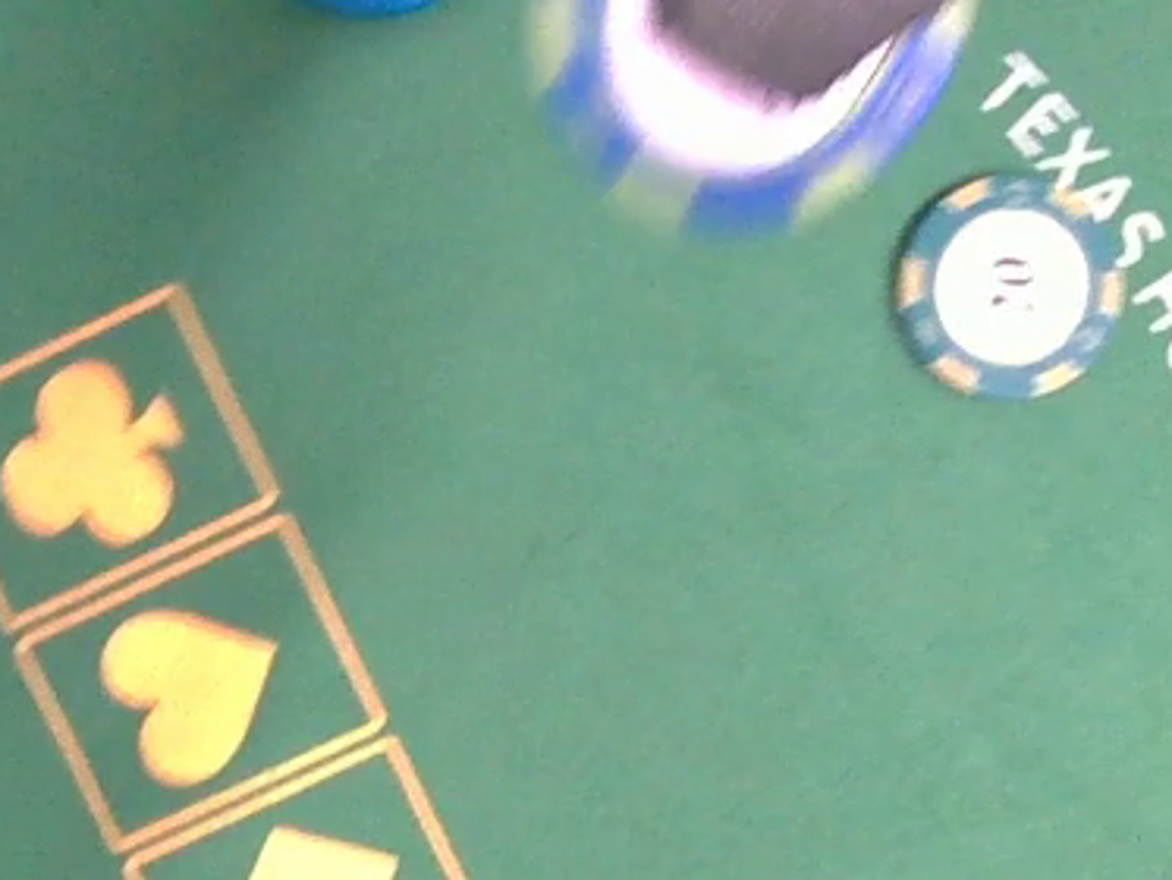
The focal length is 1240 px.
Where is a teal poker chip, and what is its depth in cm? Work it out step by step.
Location: (1010, 278)
Edge pixels: (897, 287), (1123, 287)
Size in pixels = 1123 - 897 = 226 px
Actual size ≈ 4.2 cm
Depth = focal length · actual size / size in pixels = 1240 · 4.2 / 226 = 23.0 cm
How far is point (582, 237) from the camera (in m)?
0.222
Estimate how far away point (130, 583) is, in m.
0.226
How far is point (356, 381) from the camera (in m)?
0.224
